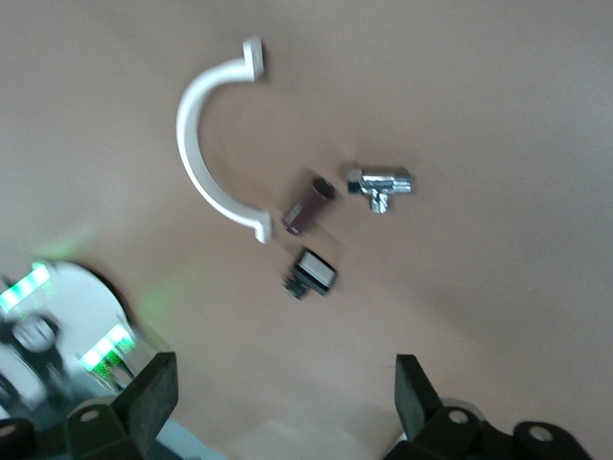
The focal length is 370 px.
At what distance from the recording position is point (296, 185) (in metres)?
0.389

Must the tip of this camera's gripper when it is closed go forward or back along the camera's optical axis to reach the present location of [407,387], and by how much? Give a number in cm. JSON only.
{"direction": "back", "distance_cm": 3.3}

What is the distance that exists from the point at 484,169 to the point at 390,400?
35.2 centimetres

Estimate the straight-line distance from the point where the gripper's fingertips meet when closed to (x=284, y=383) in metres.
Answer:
0.443

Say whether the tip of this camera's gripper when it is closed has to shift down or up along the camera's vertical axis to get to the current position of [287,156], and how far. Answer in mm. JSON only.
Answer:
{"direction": "up", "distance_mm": 140}

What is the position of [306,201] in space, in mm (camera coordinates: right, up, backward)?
(-3, 32, -367)

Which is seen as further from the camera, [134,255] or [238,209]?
[134,255]

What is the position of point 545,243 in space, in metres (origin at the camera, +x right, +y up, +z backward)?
(0.219, -0.009, -0.342)

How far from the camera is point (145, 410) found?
0.401ft

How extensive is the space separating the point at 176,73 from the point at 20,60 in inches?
7.85

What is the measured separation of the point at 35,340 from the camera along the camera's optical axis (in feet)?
1.607

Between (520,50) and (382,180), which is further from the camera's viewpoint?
(382,180)

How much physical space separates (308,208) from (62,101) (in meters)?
0.314

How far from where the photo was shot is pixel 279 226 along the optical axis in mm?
423

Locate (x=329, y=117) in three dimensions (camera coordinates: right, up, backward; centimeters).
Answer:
(1.9, 10.8, -34.2)

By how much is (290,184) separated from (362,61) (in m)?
0.138

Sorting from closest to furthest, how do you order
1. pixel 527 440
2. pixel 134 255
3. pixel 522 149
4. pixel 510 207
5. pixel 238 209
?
pixel 527 440
pixel 522 149
pixel 510 207
pixel 238 209
pixel 134 255

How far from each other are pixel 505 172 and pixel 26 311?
63.5 centimetres

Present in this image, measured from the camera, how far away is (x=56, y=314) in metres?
0.526

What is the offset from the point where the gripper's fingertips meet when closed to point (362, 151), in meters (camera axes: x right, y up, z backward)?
(0.060, 0.140, -0.185)

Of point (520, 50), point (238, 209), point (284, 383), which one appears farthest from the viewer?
point (284, 383)

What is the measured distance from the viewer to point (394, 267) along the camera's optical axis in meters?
0.405

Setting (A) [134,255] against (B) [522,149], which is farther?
(A) [134,255]

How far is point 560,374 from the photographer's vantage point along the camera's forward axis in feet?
1.348

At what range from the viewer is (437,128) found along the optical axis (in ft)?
1.047

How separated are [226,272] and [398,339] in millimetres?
234

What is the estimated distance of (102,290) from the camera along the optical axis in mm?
566
